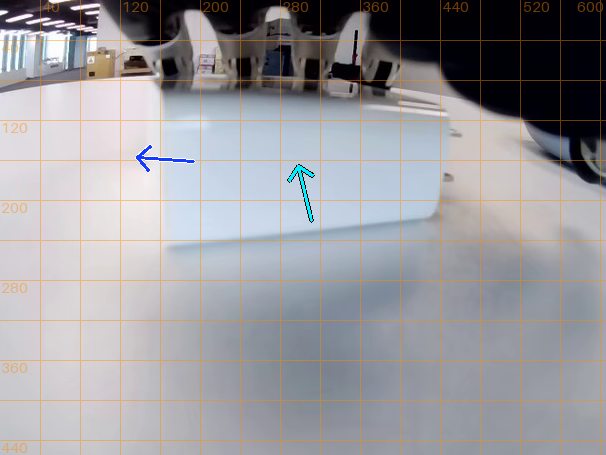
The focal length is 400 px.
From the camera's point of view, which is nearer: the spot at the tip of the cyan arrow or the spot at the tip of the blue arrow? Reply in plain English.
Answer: The spot at the tip of the cyan arrow is nearer.
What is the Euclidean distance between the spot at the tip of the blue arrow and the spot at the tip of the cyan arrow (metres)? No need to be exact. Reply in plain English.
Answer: 0.08 m
